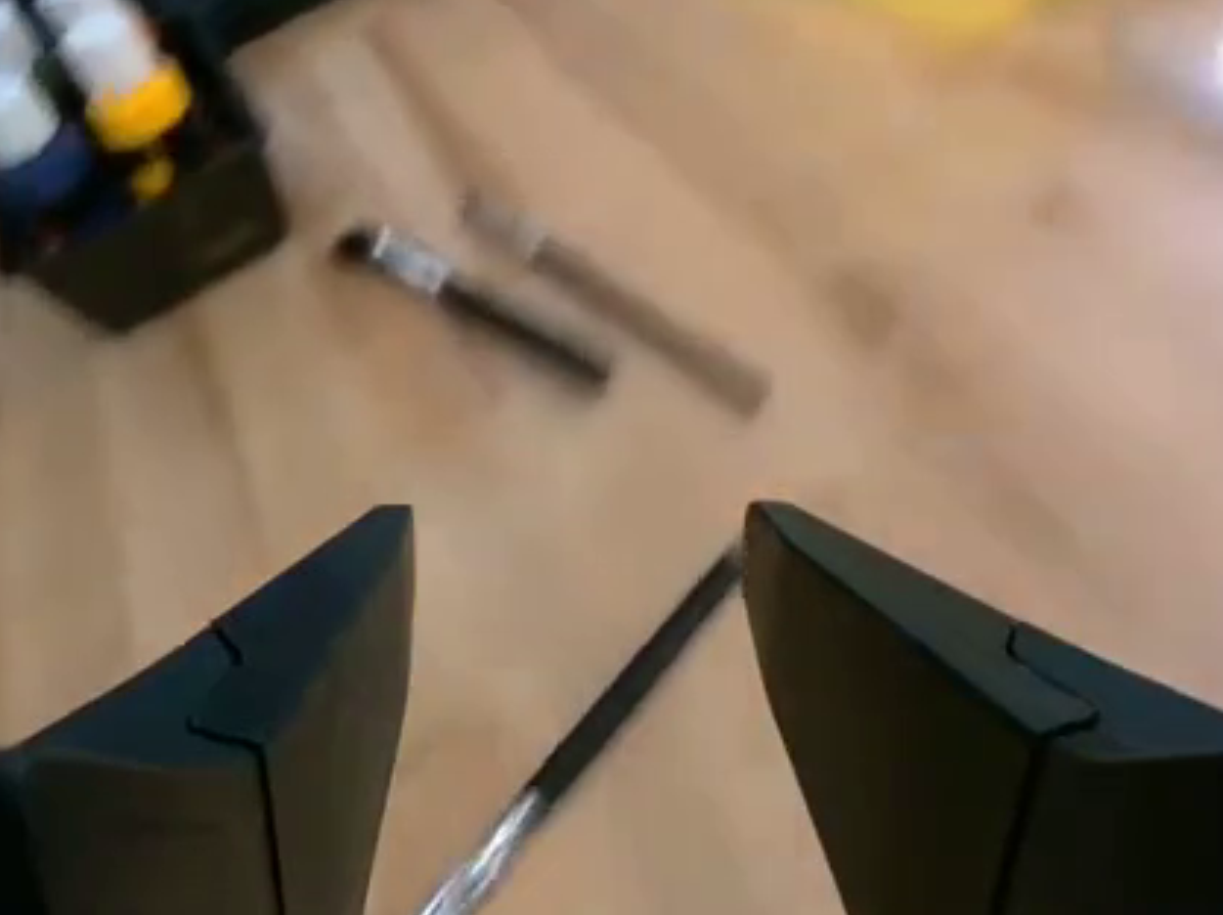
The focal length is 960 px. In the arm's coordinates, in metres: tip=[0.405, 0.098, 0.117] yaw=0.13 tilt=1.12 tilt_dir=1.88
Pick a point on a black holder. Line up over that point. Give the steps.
Black holder: pixel (133, 241)
Spot straight below the gripper: (773, 864)
Error right in the image ≈ -0.185 m
Error up in the image ≈ 0.216 m
Image right, in the arm's axes = (cos(yaw), sin(yaw)) = (cos(0.13), sin(0.13)) = (0.992, 0.130)
Image up, in the arm's axes = (-sin(yaw), cos(yaw)) = (-0.130, 0.992)
Move = error right × image right + error up × image up = -0.185 × (0.992, 0.130) + 0.216 × (-0.130, 0.992) = (-0.212, 0.190) m
Target = tip + move = (0.405, 0.098) + (-0.212, 0.190) = (0.193, 0.288) m
Length of the move = √((-0.212)² + 0.190²) = 0.285 m
Already lined up (within 0.02 m)? 0.285 ≥ 0.02, so no
